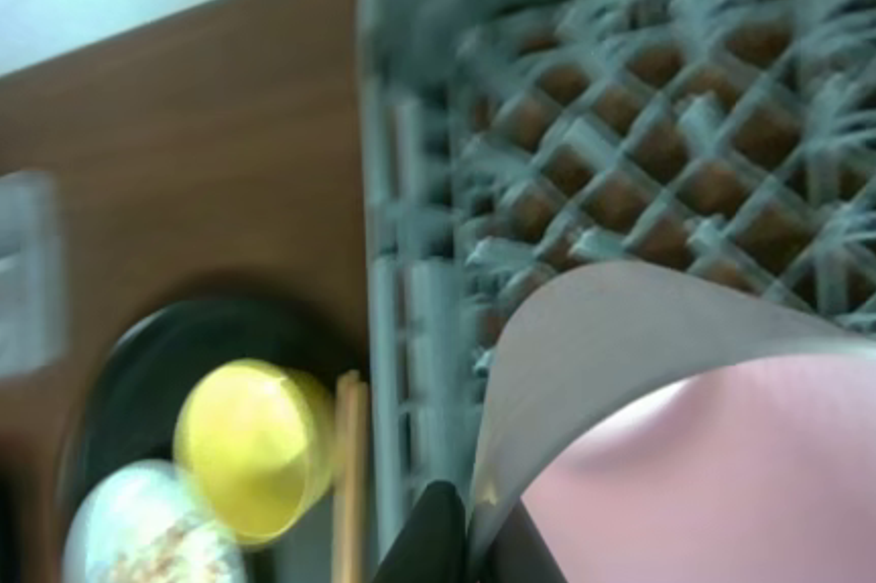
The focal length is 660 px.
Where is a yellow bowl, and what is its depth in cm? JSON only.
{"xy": [257, 429], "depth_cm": 49.5}
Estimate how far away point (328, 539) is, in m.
0.469
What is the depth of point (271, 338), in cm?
50.6
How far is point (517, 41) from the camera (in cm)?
42.0
